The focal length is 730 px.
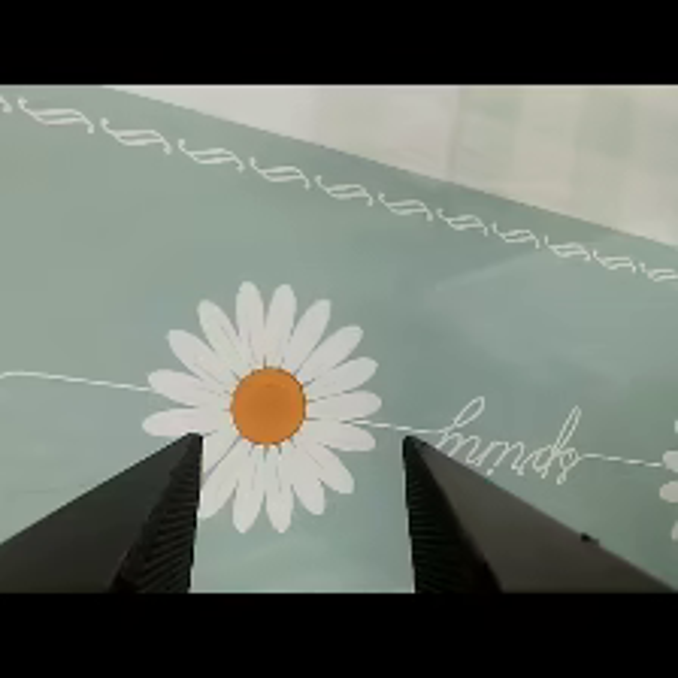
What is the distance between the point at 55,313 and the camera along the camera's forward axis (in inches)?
12.57

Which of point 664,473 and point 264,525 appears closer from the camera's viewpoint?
point 264,525

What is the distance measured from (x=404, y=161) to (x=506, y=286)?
89mm

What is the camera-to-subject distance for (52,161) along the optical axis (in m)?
0.317

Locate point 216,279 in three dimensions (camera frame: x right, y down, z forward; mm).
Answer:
(-47, -33, 343)

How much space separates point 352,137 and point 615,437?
0.233 metres

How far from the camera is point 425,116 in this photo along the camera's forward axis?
1.244ft

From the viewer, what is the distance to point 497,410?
39.9 cm

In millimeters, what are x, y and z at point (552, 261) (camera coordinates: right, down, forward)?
(133, -50, 410)

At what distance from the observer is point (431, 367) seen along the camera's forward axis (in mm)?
384

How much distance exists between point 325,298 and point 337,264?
18 millimetres

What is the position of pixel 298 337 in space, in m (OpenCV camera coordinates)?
(-0.009, -0.007, 0.358)

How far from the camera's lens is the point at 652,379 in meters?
0.437

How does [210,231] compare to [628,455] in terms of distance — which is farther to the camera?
[628,455]

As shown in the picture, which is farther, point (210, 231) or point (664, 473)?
point (664, 473)

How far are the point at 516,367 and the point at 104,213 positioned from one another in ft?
0.757

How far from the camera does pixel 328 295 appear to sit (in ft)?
1.191

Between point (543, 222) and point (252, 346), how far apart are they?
7.14 inches

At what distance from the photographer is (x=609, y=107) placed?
1.378 ft

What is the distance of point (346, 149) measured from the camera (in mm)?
365

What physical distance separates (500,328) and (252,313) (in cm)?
14.1
